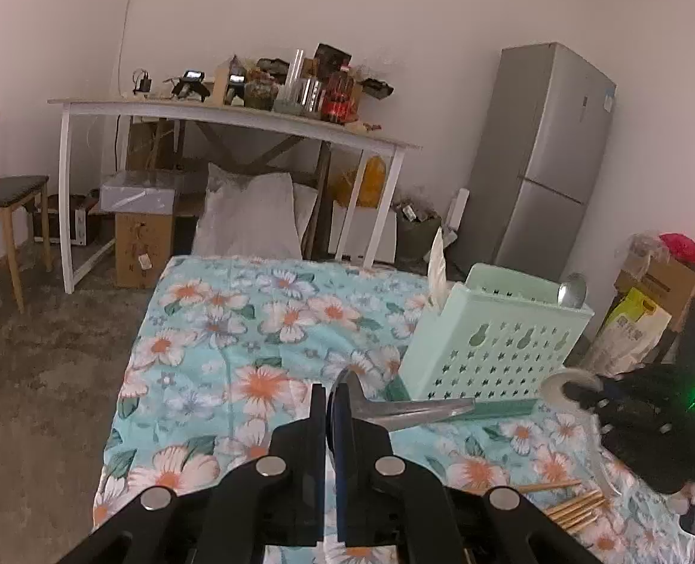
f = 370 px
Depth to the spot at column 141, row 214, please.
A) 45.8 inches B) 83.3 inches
A

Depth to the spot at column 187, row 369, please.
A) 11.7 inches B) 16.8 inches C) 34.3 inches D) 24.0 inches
A

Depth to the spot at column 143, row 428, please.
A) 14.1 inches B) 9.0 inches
B

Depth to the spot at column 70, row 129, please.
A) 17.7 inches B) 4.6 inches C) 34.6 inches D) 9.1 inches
C

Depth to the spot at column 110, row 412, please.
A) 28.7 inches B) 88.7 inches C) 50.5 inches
A

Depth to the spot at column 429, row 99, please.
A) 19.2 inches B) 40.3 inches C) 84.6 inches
C

